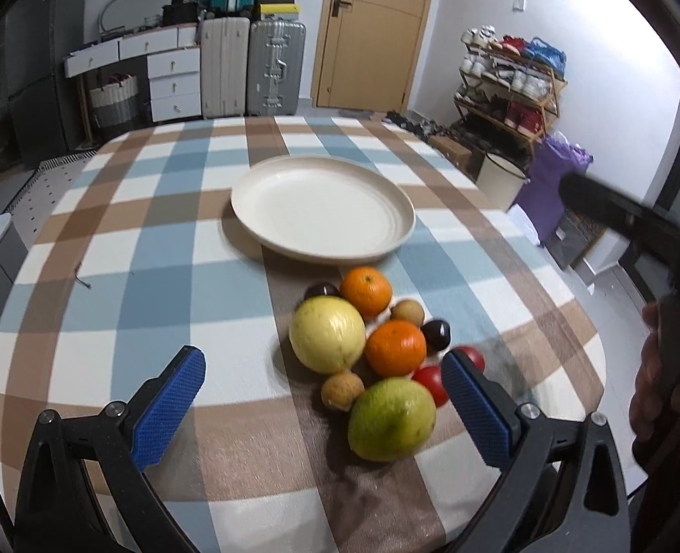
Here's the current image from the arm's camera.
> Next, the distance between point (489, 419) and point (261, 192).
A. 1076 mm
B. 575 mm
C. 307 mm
C
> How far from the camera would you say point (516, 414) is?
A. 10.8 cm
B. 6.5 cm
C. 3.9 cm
B
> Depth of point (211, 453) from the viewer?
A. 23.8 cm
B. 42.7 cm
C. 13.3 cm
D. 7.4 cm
C
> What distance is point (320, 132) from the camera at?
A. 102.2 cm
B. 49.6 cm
B
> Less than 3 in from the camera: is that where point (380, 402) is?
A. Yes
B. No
B
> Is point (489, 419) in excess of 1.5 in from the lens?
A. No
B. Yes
B
